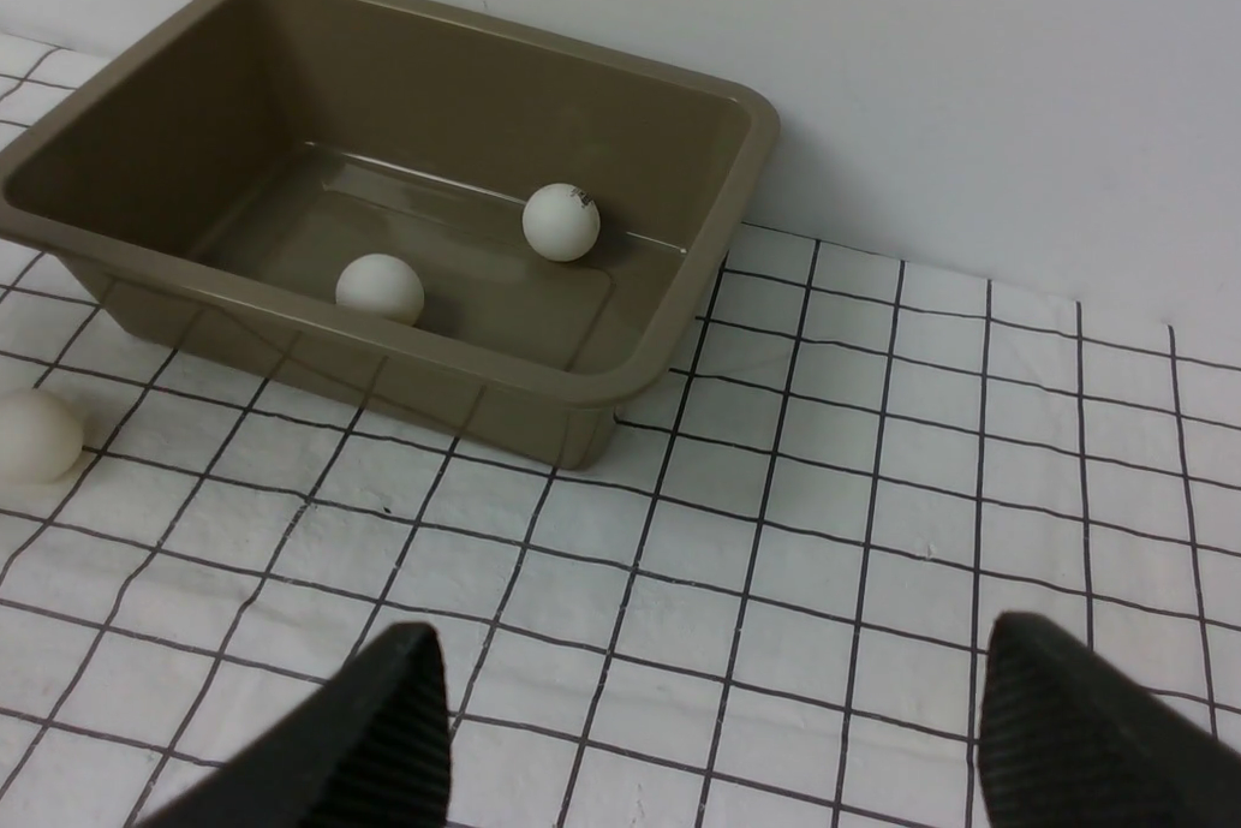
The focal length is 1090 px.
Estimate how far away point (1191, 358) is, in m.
0.58
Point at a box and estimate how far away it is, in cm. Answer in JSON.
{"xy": [335, 120], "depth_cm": 62.2}
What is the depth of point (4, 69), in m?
0.66
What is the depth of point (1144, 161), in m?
0.53
